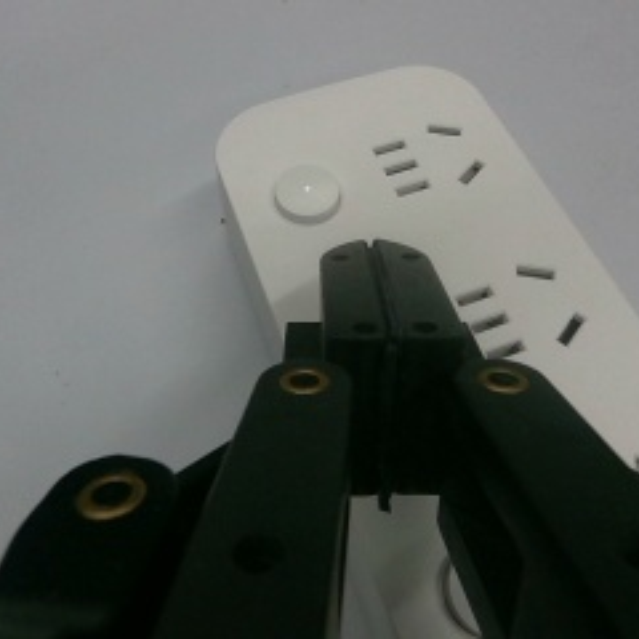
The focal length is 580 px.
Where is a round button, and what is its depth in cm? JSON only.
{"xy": [304, 193], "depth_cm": 12.8}
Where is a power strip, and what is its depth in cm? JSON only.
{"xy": [379, 155], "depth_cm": 13.6}
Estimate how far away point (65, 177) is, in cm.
17.3
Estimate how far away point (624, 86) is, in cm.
18.9
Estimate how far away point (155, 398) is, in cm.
14.0
